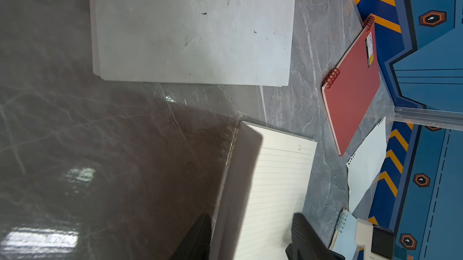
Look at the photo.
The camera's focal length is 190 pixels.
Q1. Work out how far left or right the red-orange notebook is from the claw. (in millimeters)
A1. For the red-orange notebook: 220 millimeters to the right.

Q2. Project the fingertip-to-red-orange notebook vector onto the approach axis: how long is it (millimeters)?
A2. Around 350 millimeters forward.

